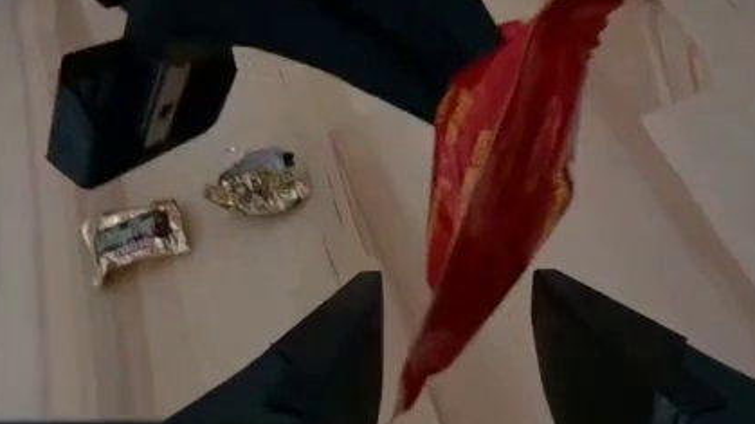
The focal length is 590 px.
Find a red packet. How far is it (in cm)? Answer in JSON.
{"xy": [507, 116], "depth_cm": 8.8}
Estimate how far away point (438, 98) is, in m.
0.12
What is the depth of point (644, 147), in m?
0.27
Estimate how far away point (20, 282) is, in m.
0.29
